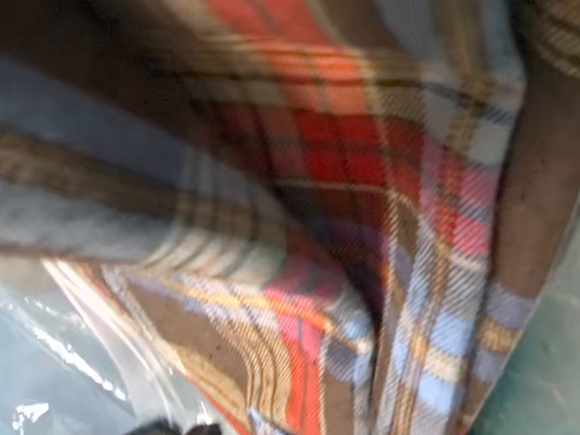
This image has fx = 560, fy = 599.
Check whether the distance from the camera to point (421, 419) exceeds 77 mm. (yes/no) yes
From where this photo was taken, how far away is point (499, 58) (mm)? approximately 76 mm
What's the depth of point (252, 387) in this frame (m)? approximately 0.181 m
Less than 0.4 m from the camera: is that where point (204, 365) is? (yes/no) yes
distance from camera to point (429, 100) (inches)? approximately 3.5 in
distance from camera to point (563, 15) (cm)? approximately 7.0 cm
